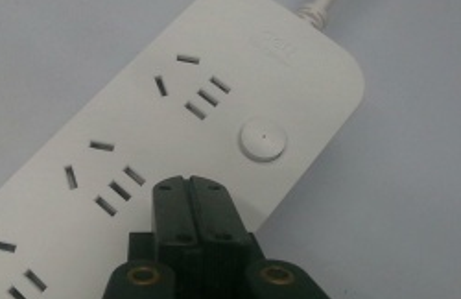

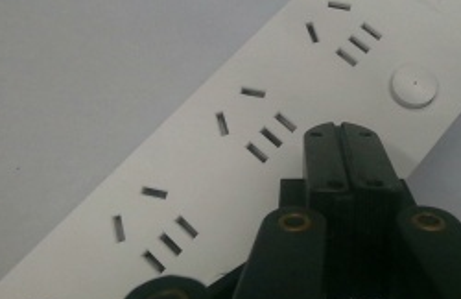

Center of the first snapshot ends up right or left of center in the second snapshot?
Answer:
right
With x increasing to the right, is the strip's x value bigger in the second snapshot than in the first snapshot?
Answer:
yes
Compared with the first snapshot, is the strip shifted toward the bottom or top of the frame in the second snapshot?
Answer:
top
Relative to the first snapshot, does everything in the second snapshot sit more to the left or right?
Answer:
right
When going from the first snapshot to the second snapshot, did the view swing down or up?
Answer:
down
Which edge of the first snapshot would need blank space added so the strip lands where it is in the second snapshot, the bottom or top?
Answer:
bottom
